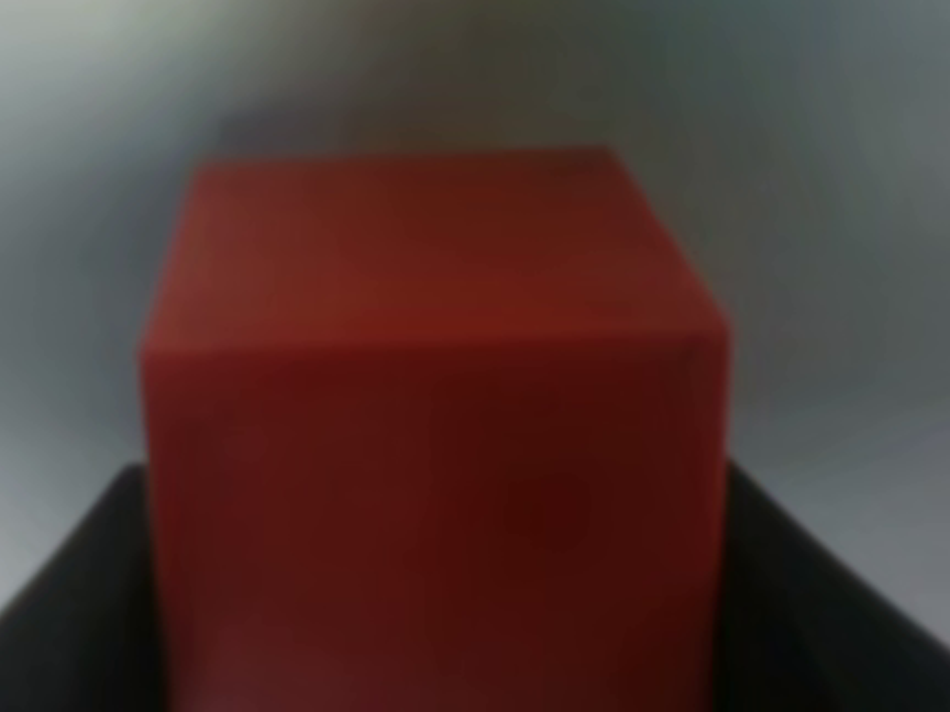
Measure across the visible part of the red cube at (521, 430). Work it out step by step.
Physical size: about 4.4 cm
Endpoints: (148, 430), (724, 430)
Size in pixels = 724 - 148 = 576 px
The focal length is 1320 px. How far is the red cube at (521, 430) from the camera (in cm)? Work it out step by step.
Distance from the camera = focal length * physical size / size in pixels = 1320 * 4.4 / 576 = 10.1 cm
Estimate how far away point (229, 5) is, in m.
0.13
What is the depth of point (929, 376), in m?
0.14
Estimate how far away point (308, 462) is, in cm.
9.9
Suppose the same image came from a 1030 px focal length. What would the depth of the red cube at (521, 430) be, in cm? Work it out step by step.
Distance from the camera = focal length * physical size / size in pixels = 1030 * 4.4 / 576 = 7.9 cm
